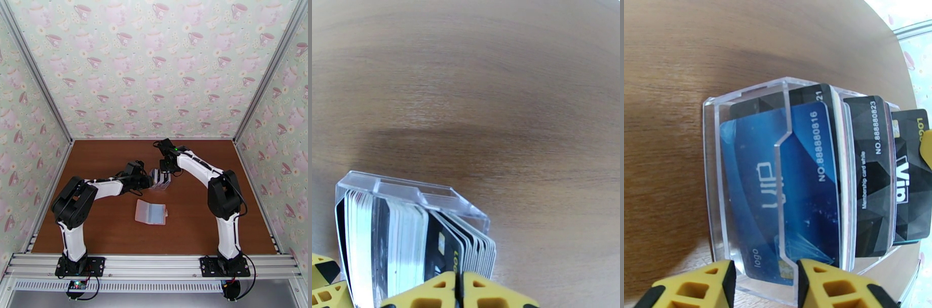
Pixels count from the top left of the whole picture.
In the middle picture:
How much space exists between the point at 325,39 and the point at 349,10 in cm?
4.2

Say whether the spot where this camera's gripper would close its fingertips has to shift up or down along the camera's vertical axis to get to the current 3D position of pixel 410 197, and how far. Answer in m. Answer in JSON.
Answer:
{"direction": "up", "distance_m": 0.030}

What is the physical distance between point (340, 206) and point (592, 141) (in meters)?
0.201

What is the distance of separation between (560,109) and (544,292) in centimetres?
17.6

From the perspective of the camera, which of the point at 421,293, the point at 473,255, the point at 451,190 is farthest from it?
the point at 451,190

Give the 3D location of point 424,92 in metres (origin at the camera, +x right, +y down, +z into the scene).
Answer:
(-0.034, -0.049, 0.166)

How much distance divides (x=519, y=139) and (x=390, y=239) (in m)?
0.120

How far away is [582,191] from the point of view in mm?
167

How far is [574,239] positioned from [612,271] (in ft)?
0.279

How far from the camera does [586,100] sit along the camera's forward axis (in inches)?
6.59

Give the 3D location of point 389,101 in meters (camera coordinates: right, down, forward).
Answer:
(-0.063, -0.044, 0.165)

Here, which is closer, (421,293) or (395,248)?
(421,293)

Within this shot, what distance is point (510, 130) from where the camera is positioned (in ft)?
0.547

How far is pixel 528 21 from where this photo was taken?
0.547 feet

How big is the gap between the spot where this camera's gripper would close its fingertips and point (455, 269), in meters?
0.008

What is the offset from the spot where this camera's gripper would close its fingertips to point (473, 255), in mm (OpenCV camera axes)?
(1, -7, 4)

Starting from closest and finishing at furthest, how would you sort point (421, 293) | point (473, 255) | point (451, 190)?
1. point (421, 293)
2. point (473, 255)
3. point (451, 190)

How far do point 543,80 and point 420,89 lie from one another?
0.104 meters

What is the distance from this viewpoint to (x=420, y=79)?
6.53 inches

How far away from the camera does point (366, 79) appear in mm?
165

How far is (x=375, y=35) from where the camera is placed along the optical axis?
0.165 meters

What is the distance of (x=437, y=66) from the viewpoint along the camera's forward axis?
0.544 ft

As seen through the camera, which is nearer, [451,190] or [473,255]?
[473,255]

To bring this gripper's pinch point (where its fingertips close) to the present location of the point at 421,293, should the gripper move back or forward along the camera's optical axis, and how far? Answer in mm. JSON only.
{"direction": "back", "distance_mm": 22}

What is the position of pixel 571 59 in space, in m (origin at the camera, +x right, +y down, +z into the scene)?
(0.099, -0.091, 0.167)

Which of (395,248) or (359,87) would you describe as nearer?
(395,248)

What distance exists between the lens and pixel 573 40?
6.58 inches
